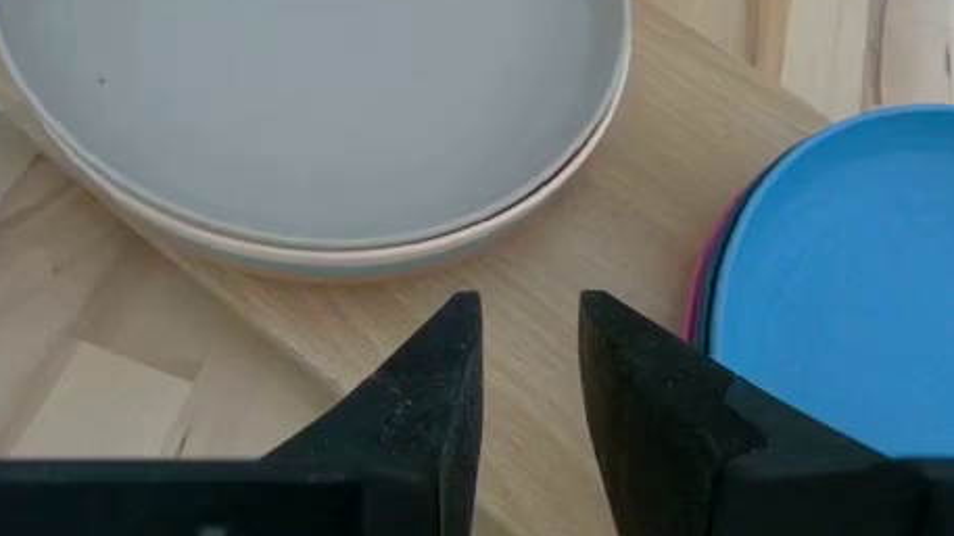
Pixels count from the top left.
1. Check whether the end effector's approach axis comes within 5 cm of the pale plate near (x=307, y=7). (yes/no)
No.
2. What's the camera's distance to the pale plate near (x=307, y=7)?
About 22.2 cm.
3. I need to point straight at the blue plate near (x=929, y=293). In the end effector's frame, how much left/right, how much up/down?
Right by 13.0 cm, down by 4.5 cm.
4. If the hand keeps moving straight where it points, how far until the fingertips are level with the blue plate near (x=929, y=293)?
About 9.0 cm.
